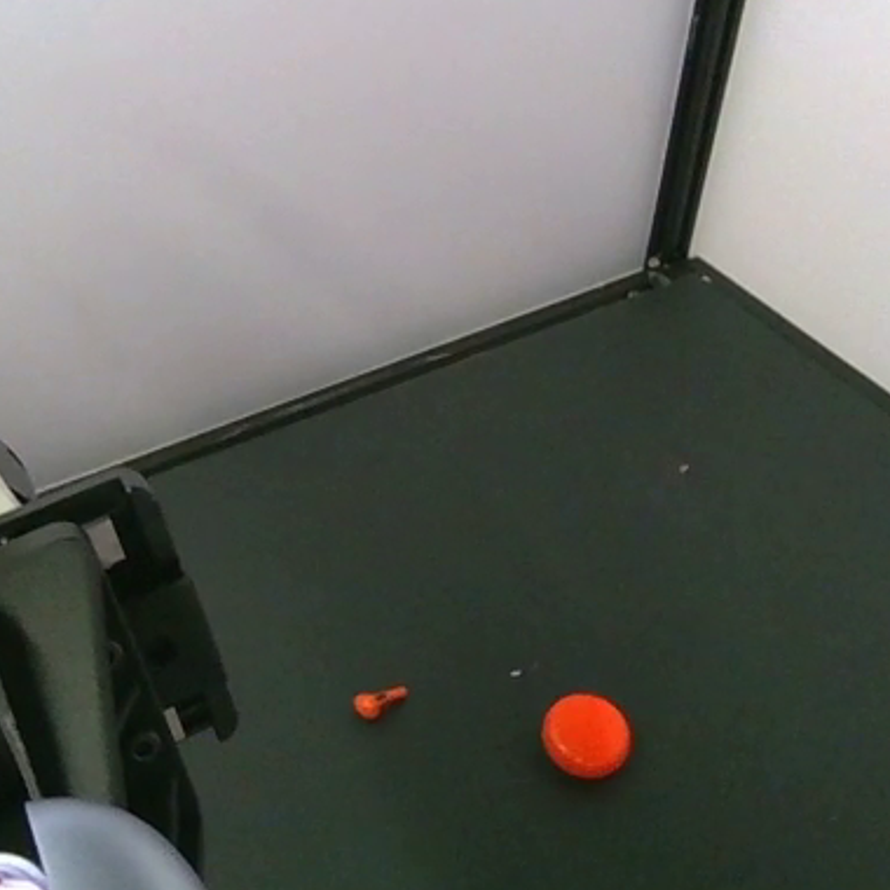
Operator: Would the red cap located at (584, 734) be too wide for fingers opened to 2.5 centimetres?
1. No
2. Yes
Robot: 2
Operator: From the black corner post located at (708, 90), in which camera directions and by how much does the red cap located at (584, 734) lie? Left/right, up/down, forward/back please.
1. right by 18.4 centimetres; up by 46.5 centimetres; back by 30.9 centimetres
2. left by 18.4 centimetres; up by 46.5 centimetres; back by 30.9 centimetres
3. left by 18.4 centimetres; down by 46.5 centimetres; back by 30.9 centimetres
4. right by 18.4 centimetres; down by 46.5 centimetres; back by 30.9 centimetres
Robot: 3
